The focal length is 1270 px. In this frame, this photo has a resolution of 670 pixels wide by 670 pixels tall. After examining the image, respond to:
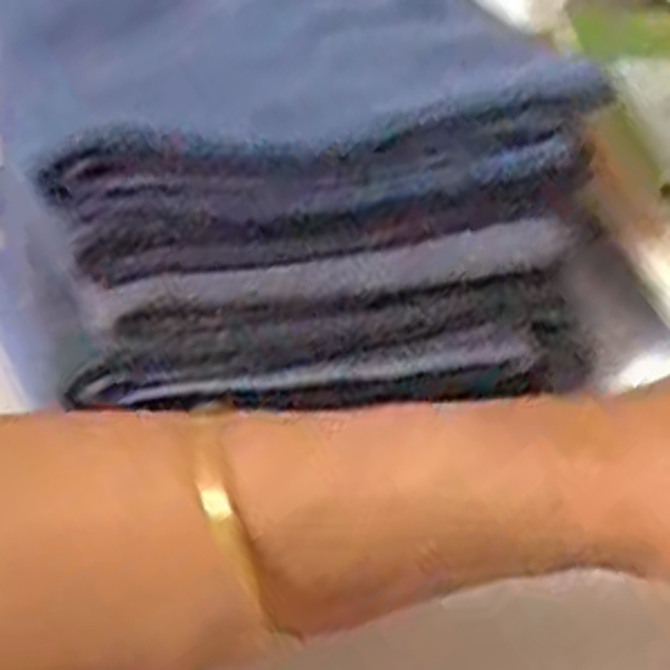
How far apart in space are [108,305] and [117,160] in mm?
45

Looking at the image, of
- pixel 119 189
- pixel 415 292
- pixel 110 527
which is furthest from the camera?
pixel 415 292

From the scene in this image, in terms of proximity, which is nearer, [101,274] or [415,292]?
[101,274]

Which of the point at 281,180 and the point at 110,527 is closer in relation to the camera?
the point at 110,527

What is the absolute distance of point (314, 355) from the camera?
1.338ft

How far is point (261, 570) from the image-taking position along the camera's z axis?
279mm

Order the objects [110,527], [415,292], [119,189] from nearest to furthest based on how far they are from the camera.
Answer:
[110,527] → [119,189] → [415,292]

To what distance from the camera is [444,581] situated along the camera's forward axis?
28.7 cm

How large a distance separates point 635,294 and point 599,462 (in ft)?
0.61

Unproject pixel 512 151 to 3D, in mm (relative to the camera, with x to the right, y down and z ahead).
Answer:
(56, -58, 403)

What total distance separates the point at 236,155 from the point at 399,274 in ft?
0.22

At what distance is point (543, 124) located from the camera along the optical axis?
403mm

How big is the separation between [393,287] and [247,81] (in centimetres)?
8.2

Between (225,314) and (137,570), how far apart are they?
0.12 metres

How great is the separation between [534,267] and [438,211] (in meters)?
0.04

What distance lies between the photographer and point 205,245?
380mm

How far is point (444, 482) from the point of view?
268 mm

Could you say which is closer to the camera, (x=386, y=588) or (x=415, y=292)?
(x=386, y=588)

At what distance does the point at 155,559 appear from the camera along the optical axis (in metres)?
0.28

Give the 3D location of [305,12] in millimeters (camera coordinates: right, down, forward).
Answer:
(-10, -110, 436)

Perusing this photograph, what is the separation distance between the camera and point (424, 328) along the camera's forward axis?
1.374 ft

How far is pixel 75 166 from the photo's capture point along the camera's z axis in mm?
355

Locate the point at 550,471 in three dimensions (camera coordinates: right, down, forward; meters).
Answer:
(0.044, 0.028, 0.259)
